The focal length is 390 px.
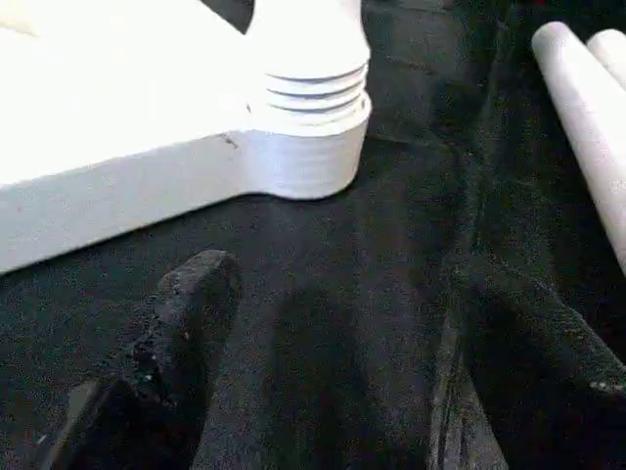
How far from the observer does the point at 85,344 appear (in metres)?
0.13

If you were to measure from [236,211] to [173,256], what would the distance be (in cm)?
3.5

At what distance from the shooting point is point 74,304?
0.460 ft

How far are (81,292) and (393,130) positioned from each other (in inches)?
7.02

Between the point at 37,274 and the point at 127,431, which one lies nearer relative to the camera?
the point at 127,431

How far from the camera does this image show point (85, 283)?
14.7cm

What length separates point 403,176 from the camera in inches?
7.79

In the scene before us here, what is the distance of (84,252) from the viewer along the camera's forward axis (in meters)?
0.16

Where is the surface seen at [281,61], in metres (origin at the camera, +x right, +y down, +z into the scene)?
(-0.012, -0.067, 0.144)

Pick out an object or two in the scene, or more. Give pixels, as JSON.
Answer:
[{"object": "socket", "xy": [308, 146]}]

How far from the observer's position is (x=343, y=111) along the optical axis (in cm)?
15.9

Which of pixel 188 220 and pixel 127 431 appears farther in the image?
pixel 188 220

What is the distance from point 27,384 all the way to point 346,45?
0.519 feet

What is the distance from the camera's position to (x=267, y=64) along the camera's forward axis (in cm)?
14.6

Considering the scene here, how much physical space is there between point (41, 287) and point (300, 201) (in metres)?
0.11

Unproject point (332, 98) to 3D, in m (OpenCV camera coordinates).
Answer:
(0.007, -0.056, 0.152)

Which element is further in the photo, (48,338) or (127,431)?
(48,338)

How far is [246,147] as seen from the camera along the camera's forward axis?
16.2 centimetres
